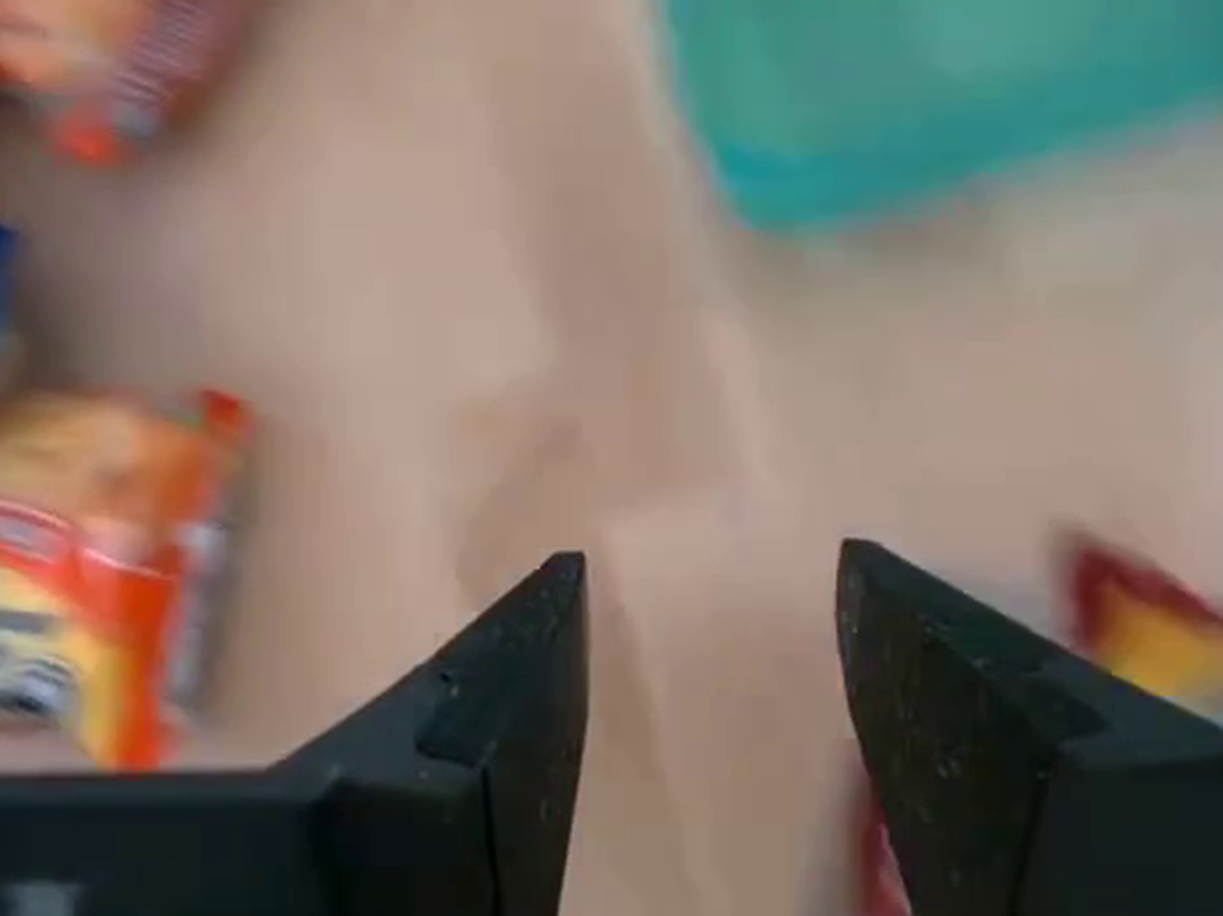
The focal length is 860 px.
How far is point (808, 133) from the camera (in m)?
0.27
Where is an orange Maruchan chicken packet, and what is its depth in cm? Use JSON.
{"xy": [33, 594], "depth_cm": 25.2}
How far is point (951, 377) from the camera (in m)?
0.25
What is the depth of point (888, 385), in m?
0.26
